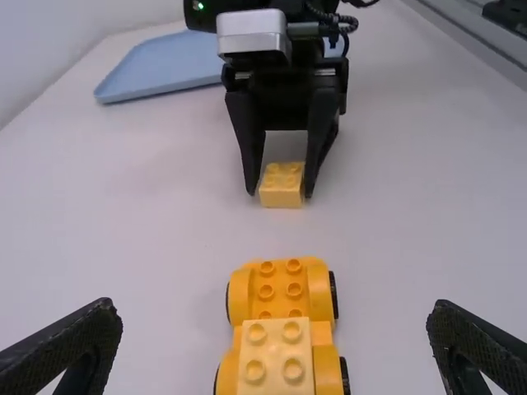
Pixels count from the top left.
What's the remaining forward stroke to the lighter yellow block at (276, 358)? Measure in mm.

In the pointing direction, the distance still to close between the jaws and the lighter yellow block at (276, 358) is 23 millimeters.

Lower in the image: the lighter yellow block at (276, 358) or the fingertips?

The lighter yellow block at (276, 358) is lower in the image.

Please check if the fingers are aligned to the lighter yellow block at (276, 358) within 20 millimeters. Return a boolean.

false

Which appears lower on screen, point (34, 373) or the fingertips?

In the photo, point (34, 373) appears lower than the fingertips.

